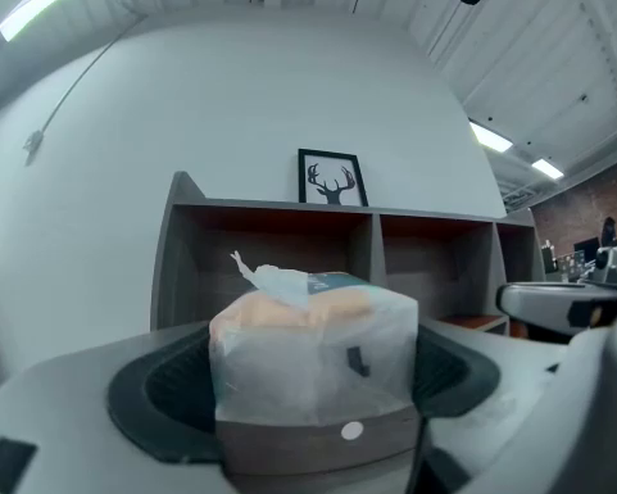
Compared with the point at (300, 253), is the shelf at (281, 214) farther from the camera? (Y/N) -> N
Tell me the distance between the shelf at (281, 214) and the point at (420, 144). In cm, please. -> That's roughly 54.0 centimeters.
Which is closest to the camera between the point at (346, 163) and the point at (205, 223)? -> Should be the point at (205, 223).
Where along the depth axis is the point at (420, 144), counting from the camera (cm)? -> The depth is 51.8 centimeters.
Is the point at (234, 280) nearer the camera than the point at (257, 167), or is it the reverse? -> The closer one is the point at (234, 280).
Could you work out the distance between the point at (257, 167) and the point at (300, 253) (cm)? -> I'd say 22.8 centimeters.
